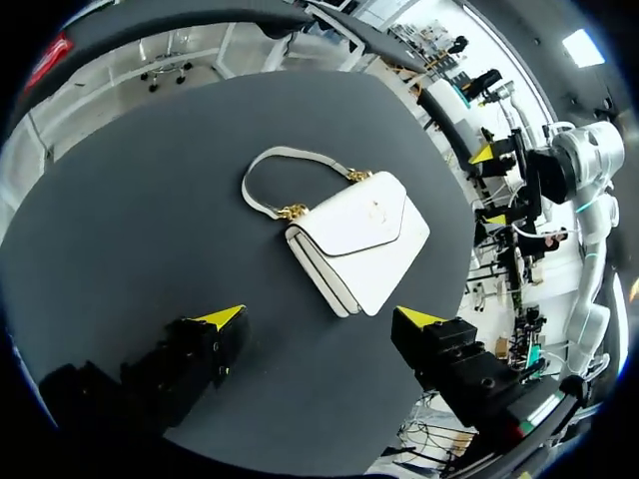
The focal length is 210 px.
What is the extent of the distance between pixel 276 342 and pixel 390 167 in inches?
15.67

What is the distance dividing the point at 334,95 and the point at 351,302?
1.449 feet

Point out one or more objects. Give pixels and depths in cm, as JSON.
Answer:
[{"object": "bag", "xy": [360, 237], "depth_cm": 24.0}]

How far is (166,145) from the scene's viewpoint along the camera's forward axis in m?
0.203

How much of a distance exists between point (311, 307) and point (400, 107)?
0.710 m

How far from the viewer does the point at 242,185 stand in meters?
0.243

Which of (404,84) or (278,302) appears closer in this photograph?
(278,302)

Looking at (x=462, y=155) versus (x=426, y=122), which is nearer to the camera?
(x=462, y=155)

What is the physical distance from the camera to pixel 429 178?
518 millimetres

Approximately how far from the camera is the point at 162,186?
0.193 m

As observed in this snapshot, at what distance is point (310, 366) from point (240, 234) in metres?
0.181

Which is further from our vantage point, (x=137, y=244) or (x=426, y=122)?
(x=426, y=122)

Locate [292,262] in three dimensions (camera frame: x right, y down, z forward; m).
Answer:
(-0.033, 0.031, 0.253)

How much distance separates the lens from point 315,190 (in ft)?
0.986

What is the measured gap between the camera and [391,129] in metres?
0.491

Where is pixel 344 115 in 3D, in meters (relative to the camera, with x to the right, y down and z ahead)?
(0.055, -0.262, 0.398)

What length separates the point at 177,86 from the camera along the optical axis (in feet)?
3.098

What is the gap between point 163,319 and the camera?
0.161 meters
